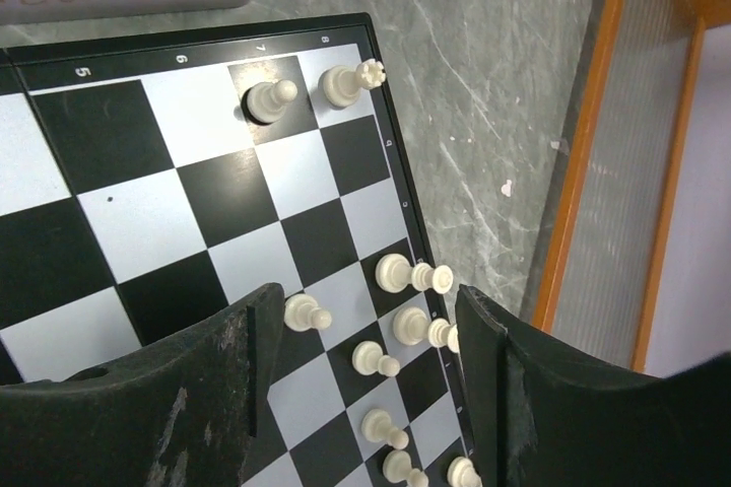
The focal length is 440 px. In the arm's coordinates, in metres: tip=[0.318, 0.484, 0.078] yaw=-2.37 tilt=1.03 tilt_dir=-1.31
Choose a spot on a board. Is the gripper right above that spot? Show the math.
Board: at (139, 203)
Spot straight below the gripper: (295, 282)
Error right in the image ~ -0.060 m
Error up in the image ~ 0.032 m
Image right, in the arm's axes = (cos(yaw), sin(yaw)) = (cos(-2.37), sin(-2.37)) = (-0.717, -0.697)
Image up, in the arm's axes = (-sin(yaw), cos(yaw)) = (0.697, -0.717)
Move = error right * image right + error up * image up = -0.060 * (-0.717, -0.697) + 0.032 * (0.697, -0.717) = (0.065, 0.019) m
Target = tip + move = (0.318, 0.484) + (0.065, 0.019) = (0.383, 0.503) m
Distance to move = sqrt(0.065**2 + 0.019**2) = 0.068 m
Lined up (within 0.02 m)? 0.068 >= 0.02, so no
